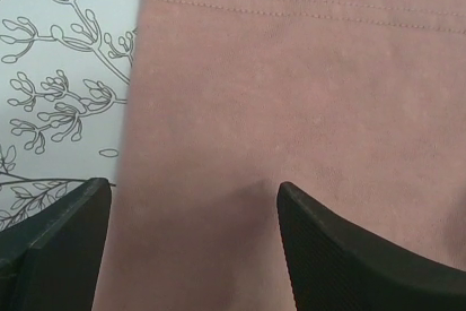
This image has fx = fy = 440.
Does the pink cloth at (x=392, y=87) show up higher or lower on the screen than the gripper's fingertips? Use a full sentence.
In the frame, the pink cloth at (x=392, y=87) appears higher than the gripper's fingertips.
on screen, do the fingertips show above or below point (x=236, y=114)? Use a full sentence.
In the image, the fingertips are below point (x=236, y=114).
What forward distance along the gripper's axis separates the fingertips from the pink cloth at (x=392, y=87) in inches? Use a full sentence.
Only counting the approach direction, the pink cloth is forward of the fingertip plane by 1.5 in.
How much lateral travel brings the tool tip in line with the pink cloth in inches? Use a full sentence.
Lining my fingers up with the pink cloth takes a sideways move of 3.0 in to the right.
